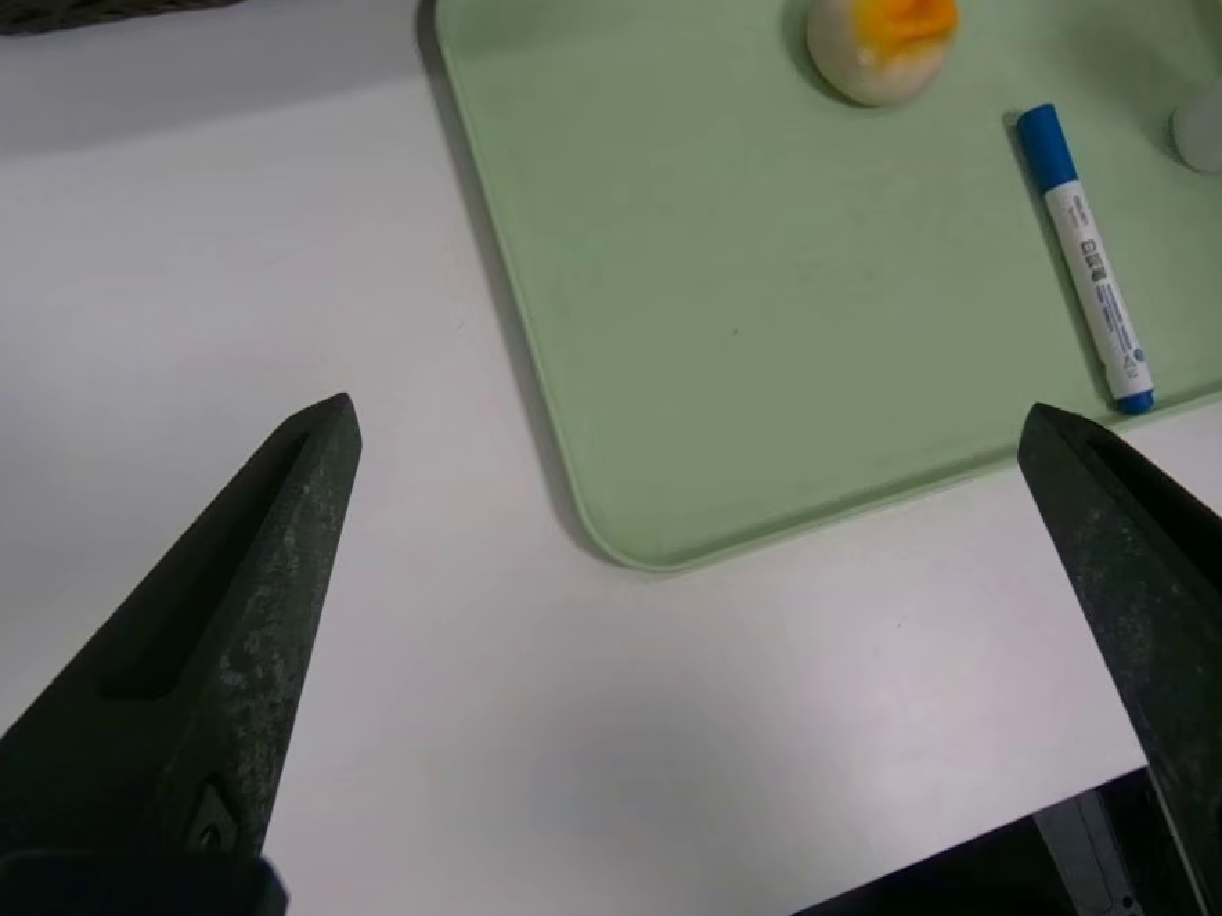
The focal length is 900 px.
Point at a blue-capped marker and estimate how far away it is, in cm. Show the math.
Pixel: (1085, 255)
Endpoints: (1031, 108), (1141, 413)
Size in pixels = √((1141 − 1031)² + (413 − 108)²) = 324 px
Real size ≈ 14.6 cm
Distance from the camera = focal length × real size / size in pixels = 900 × 14.6 / 324 = 40.6 cm
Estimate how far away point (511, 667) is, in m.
0.342
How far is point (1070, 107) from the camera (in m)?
0.422
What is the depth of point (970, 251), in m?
0.401
